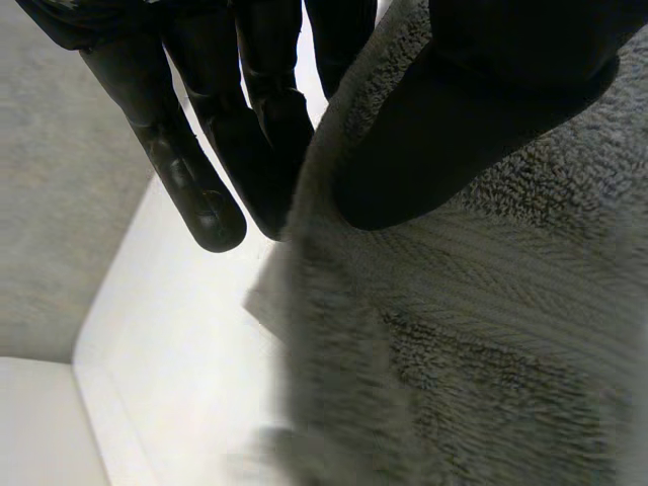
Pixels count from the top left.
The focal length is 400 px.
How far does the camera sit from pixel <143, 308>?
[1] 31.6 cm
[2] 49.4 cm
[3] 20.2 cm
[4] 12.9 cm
2
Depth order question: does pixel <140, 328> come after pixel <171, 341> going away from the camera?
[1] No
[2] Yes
2
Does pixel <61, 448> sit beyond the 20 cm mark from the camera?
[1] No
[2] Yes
2
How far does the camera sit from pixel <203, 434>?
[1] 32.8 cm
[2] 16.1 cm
1
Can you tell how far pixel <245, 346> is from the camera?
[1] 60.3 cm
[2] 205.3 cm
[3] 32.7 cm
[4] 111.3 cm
3
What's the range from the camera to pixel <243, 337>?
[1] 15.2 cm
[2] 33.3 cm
2
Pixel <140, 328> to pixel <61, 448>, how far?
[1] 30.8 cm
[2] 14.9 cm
2
